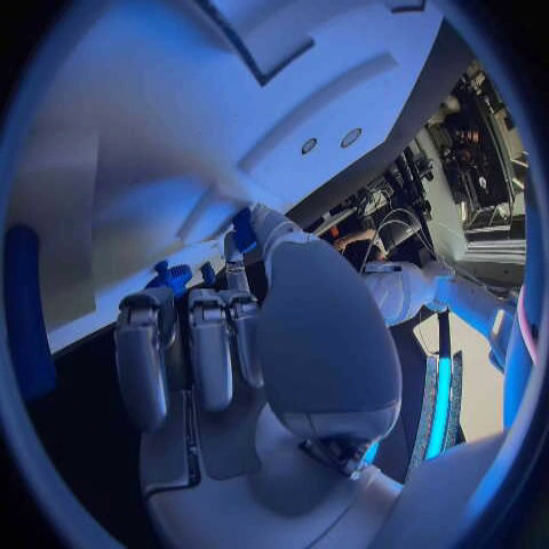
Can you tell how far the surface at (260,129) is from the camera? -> 0.068 meters.
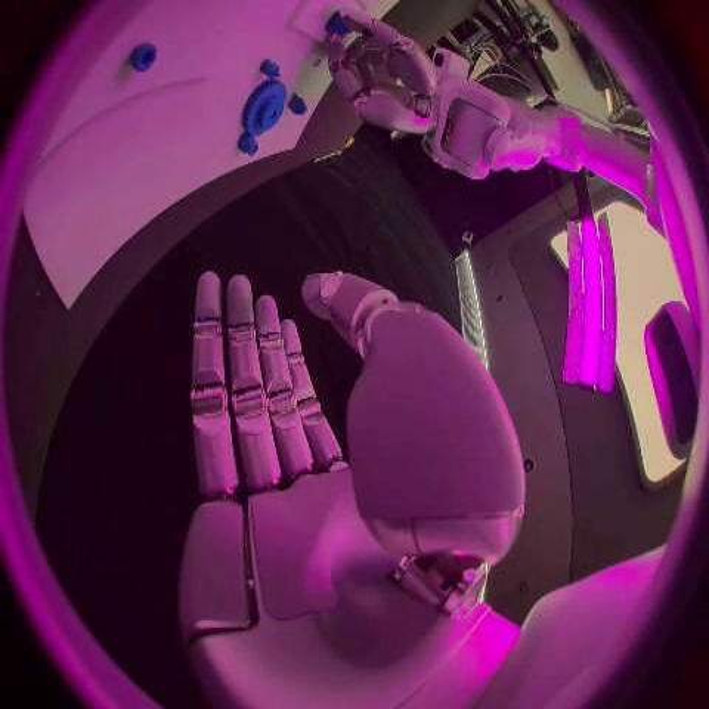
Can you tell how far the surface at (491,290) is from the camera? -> 1.778 meters.
